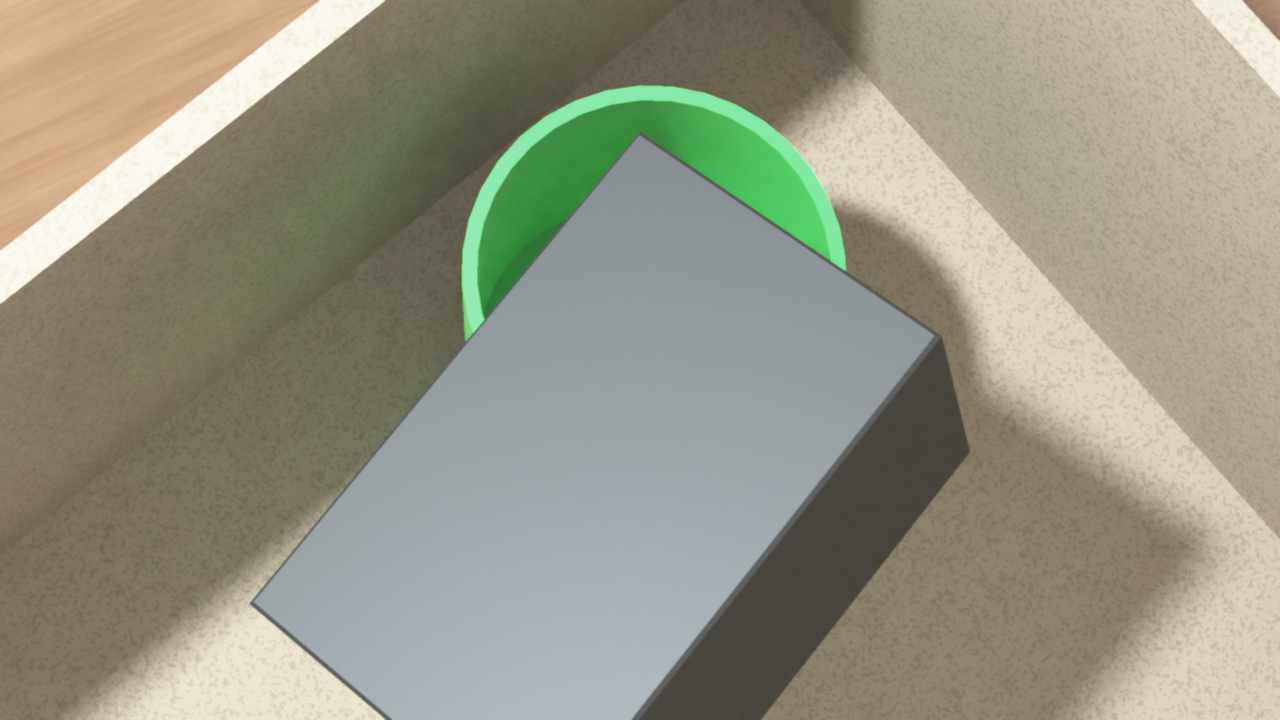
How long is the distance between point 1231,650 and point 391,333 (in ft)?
0.731

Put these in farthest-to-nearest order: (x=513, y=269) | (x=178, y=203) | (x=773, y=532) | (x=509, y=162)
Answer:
1. (x=513, y=269)
2. (x=509, y=162)
3. (x=178, y=203)
4. (x=773, y=532)

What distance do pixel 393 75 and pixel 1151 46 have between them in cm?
14.8

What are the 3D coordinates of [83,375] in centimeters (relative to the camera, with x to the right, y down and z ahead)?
(-11.4, 0.3, 46.6)

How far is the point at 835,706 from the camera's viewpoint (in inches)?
21.81

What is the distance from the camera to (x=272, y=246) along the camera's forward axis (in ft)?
1.606

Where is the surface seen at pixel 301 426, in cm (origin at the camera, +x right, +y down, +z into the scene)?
(-8.3, 1.6, 55.7)

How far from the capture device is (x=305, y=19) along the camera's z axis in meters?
0.402

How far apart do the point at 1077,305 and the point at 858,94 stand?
7.7 cm

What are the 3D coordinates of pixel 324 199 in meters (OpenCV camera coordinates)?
(-0.068, -0.035, 0.488)

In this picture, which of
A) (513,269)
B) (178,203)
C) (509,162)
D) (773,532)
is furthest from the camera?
(513,269)

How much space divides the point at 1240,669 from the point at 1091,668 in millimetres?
38

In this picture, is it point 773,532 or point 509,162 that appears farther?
point 509,162

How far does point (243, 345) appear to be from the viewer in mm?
547

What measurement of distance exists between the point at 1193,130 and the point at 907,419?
10.1cm

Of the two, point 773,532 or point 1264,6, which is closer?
point 773,532

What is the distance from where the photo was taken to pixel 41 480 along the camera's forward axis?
20.24 inches

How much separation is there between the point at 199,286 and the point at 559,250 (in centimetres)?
10.7

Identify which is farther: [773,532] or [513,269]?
[513,269]

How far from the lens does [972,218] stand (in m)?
0.578

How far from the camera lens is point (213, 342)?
0.523m

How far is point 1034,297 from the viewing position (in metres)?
0.575

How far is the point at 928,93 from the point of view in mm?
555
